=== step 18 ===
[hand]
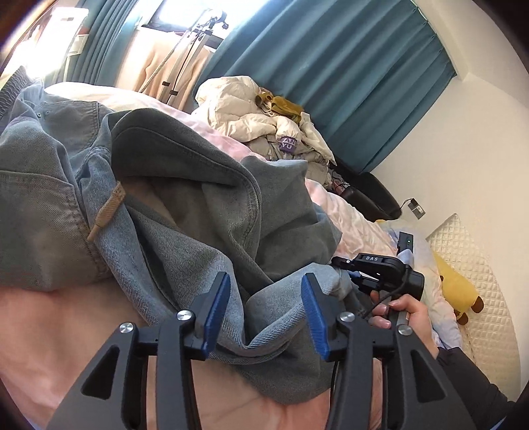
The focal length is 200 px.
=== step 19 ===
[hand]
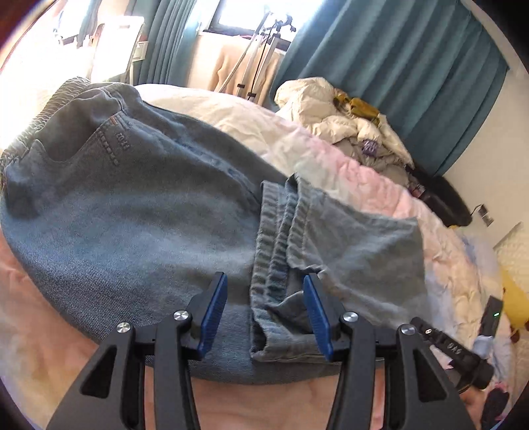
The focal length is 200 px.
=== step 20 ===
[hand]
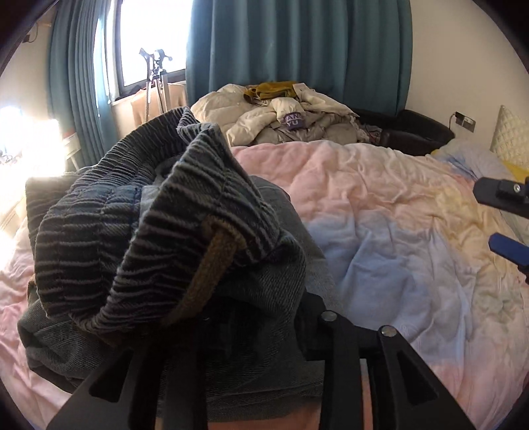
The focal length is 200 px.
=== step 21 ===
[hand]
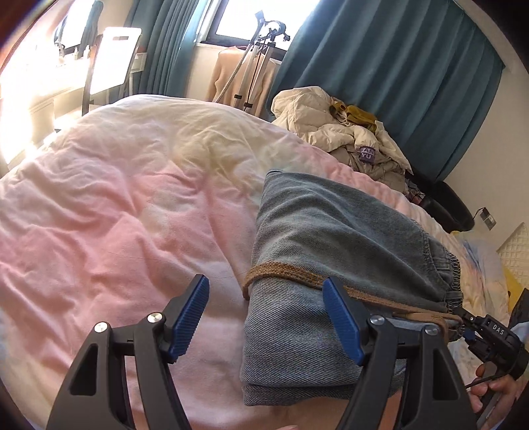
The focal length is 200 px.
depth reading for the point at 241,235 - 23.7 cm
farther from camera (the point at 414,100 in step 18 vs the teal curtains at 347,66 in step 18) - The point at 414,100 in step 18
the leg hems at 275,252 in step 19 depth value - 17.6 cm
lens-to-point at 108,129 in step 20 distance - 106.7 cm
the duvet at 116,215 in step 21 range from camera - 18.1 cm
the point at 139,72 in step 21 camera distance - 94.5 cm
